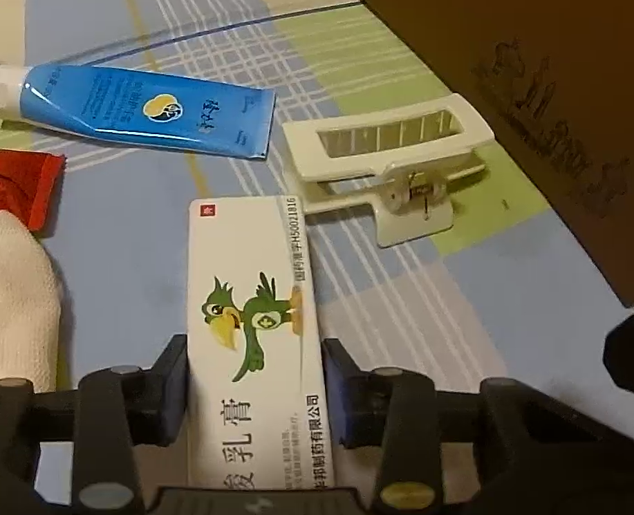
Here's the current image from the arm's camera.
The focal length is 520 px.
[request] Check whether pixel (90,185) lies at a greater depth than pixel (18,40). (Y/N)
[reply] N.
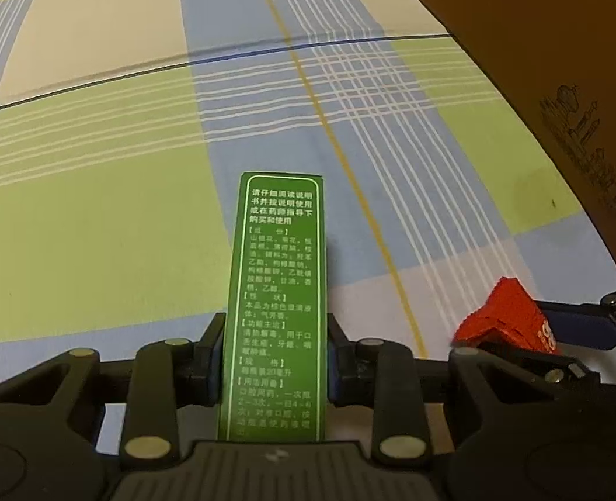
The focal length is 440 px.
[request] Check whether pixel (169,330) lies at a greater depth than pixel (428,100). (Y/N)
[reply] N.
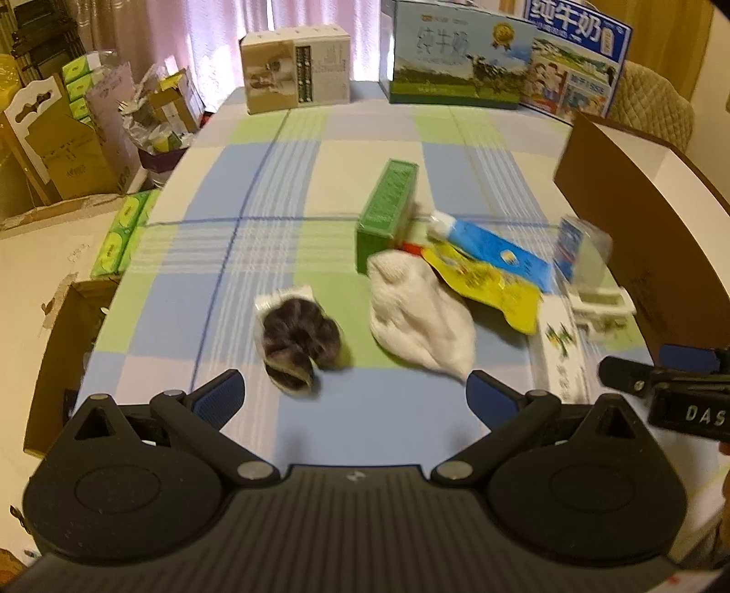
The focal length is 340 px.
[request] Check whether pixel (291,344) lies at a greater depth than pixel (260,171). (Y/N)
[reply] N.
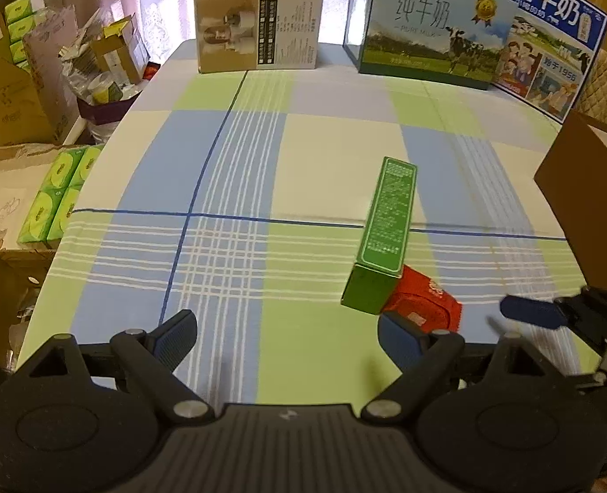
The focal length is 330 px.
[request] Check whether pixel (481,162) lies at a greater depth than pixel (64,2). (Y/N)
[reply] N.
